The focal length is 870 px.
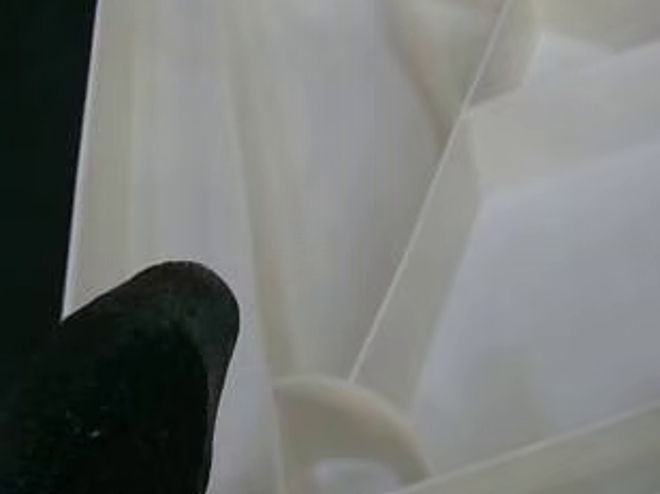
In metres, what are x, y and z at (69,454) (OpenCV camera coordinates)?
(-0.019, 0.015, 0.067)

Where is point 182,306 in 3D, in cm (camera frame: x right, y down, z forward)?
(-1.5, 0.6, 9.1)

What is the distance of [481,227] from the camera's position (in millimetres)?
288

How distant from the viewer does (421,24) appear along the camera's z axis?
0.359 m

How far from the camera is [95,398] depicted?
0.237ft

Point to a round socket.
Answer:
[347,441]

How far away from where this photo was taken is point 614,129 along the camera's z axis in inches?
11.23

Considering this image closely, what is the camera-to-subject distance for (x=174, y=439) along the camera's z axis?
8.4cm

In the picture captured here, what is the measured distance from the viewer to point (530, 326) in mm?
260

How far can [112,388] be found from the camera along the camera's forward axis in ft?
0.243

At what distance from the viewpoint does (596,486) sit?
0.686 ft
